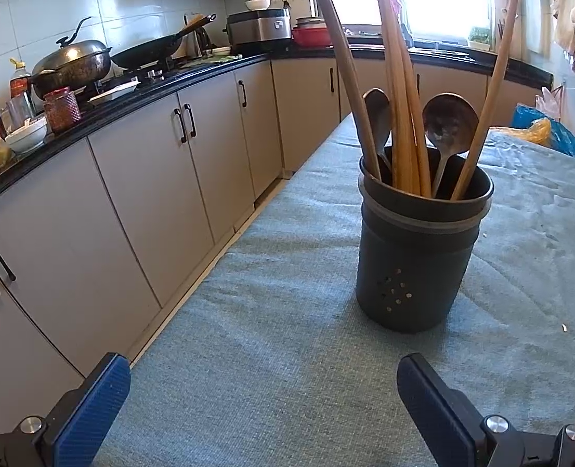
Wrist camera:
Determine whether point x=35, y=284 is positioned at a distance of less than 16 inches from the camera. no
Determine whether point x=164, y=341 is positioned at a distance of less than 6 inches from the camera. no
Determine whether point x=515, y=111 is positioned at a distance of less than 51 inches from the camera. yes
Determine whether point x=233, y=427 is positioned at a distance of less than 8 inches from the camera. yes
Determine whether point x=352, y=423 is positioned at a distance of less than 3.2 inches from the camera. no
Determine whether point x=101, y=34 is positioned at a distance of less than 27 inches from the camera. no
